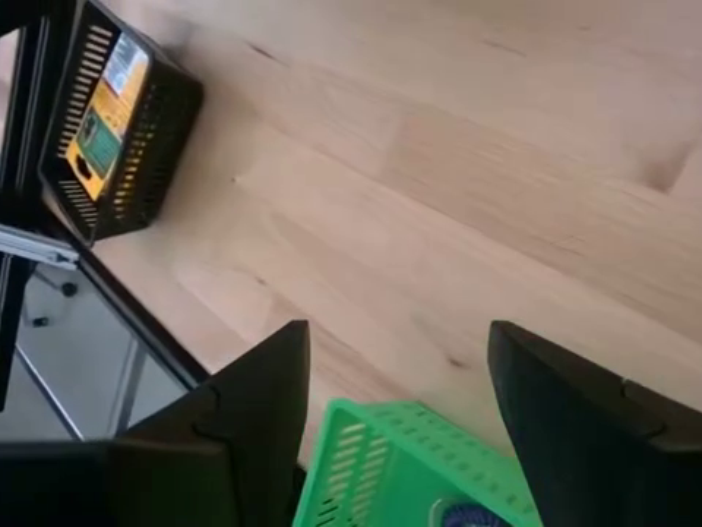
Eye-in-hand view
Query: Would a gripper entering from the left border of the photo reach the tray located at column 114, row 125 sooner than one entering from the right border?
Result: yes
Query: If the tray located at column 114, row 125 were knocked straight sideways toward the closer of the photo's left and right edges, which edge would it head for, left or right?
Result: left
